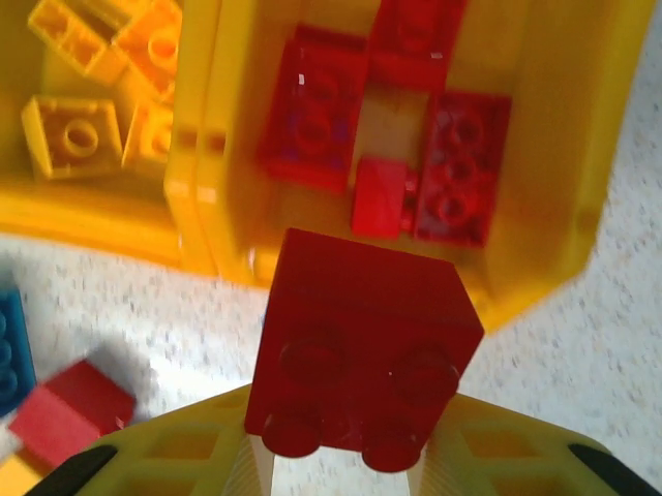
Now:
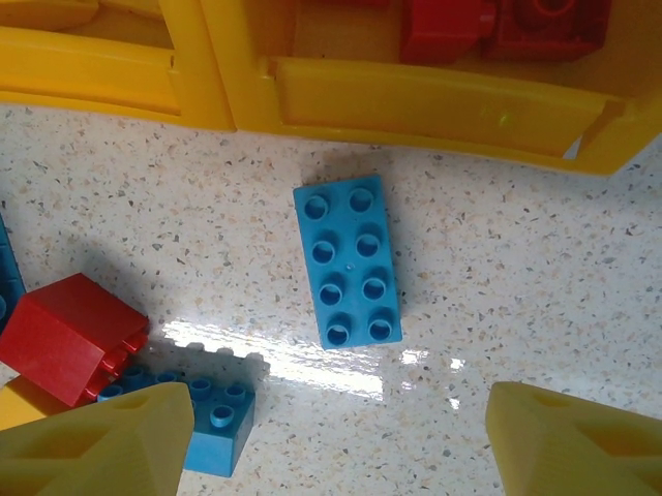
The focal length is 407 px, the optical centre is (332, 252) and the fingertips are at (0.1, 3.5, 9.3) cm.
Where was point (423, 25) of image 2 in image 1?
[360, 222]
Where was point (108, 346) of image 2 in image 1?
[101, 423]
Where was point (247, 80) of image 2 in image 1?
[231, 262]
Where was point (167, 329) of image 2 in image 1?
[150, 407]
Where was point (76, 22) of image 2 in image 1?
[100, 178]
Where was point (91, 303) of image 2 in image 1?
[91, 386]
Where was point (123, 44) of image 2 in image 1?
[141, 223]
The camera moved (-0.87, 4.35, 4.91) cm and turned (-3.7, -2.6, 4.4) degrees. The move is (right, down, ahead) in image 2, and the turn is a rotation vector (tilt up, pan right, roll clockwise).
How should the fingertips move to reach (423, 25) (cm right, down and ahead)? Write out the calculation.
Same point in image 1: (360, 222)
Lens distortion: small
Corrected for the turn = (360, 222) rotated by (3.7, 2.6, -4.4) degrees = (375, 192)
Shift in y = 192 - 25 = 167 px
Pixels from centre = 192 - 252 = -60 px
Depth = (focal length × move down - pixels from centre × move ahead) / shift = (407 × 4.35 - (-60) × 4.91) / 167 = (1770.45 - (-294.6)) / 167 = 2065.05 / 167 = 12.4 cm
Right of the camera = (x - centre x) × depth / focal length = (423 - 332) × 12.4 / 407 = 2.8 cm
Down from the camera = (y - centre y) × depth / focal length = (25 - 252) × 12.4 / 407 = -6.9 cm
From the fingertips = (right, down, depth) - fingertips = (2.8, -6.9, 12.4) - (0.1, 3.5, 9.3) = (2.7, -10.4, 3.1) cm
Between the fingers? no
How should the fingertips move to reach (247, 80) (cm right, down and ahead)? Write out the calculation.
Same point in image 1: (231, 262)
Lens distortion: small
Corrected for the turn = (231, 262) rotated by (3.7, 2.6, -4.4) degrees = (250, 243)
Shift in y = 243 - 80 = 163 px
Pixels from centre = 243 - 252 = -9 px
Depth = (focal length × move down - pixels from centre × move ahead) / shift = (407 × 4.35 - (-9) × 4.91) / 163 = (1770.45 - (-44.19)) / 163 = 1814.64 / 163 = 11.1 cm
Right of the camera = (x - centre x) × depth / focal length = (247 - 332) × 11.1 / 407 = -2.3 cm
Down from the camera = (y - centre y) × depth / focal length = (80 - 252) × 11.1 / 407 = -4.7 cm
From the fingertips = (right, down, depth) - fingertips = (-2.3, -4.7, 11.1) - (0.1, 3.5, 9.3) = (-2.4, -8.2, 1.8) cm
Between the fingers? no
